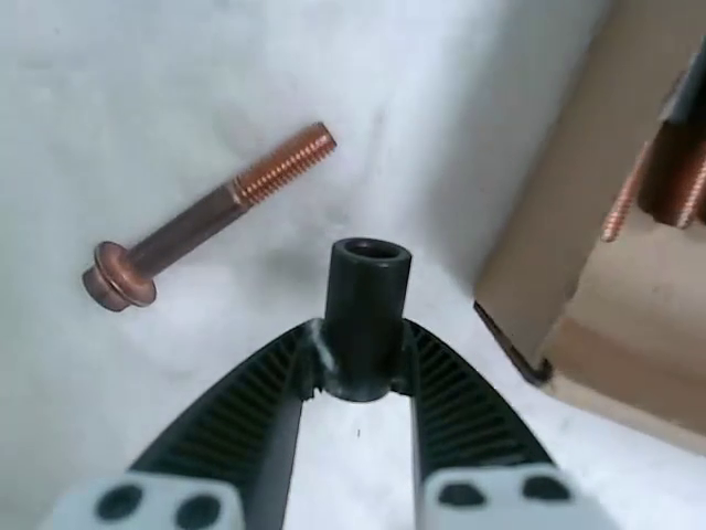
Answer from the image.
1. depth from camera for the spot at (x=312, y=379)
(Unit: cm)
12.0 cm
2. depth from camera for the sleeve near (x=370, y=294)
(Unit: cm)
10.9 cm
3. depth from camera for the spot at (x=115, y=210)
(Unit: cm)
13.6 cm
4. depth from camera for the spot at (x=342, y=21)
(Unit: cm)
12.6 cm
5. depth from camera for the spot at (x=236, y=271)
(Unit: cm)
13.9 cm
6. depth from camera for the spot at (x=102, y=350)
(Unit: cm)
14.5 cm
